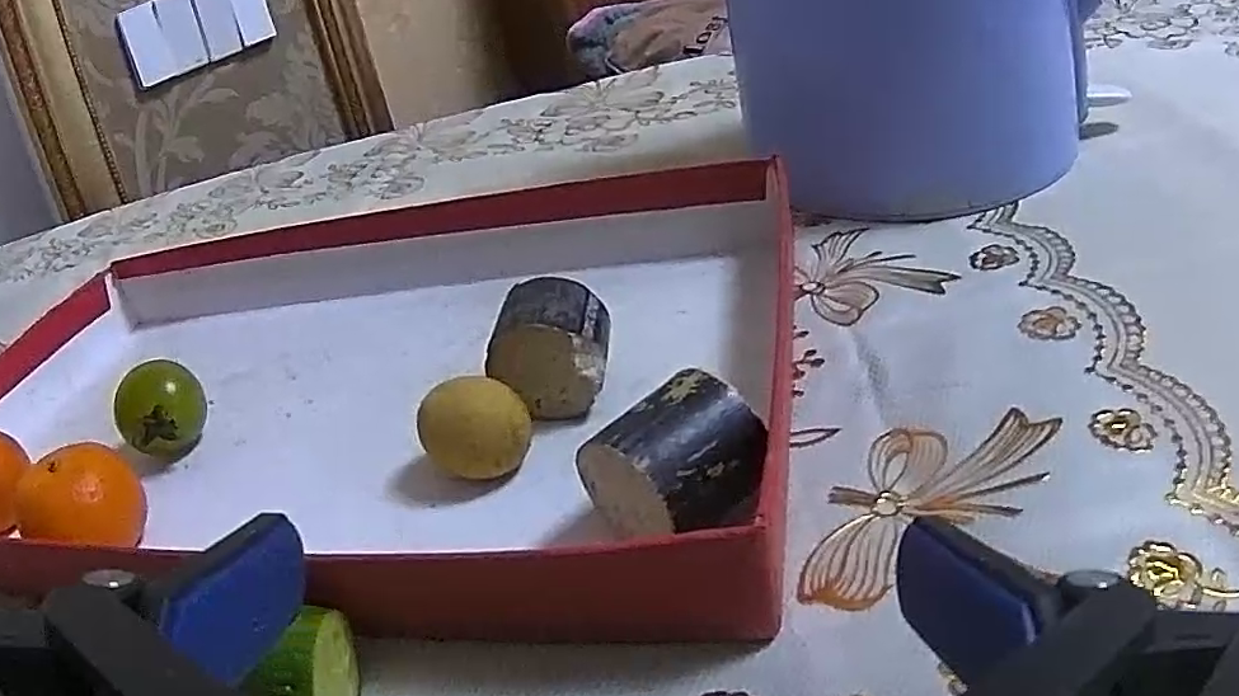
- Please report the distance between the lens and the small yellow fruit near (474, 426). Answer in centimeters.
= 24.9
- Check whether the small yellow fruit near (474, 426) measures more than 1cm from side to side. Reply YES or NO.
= YES.
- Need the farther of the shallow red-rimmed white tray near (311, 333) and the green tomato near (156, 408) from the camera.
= shallow red-rimmed white tray
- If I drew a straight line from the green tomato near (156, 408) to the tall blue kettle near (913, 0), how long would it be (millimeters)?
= 304
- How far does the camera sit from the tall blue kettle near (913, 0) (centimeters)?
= 32.2
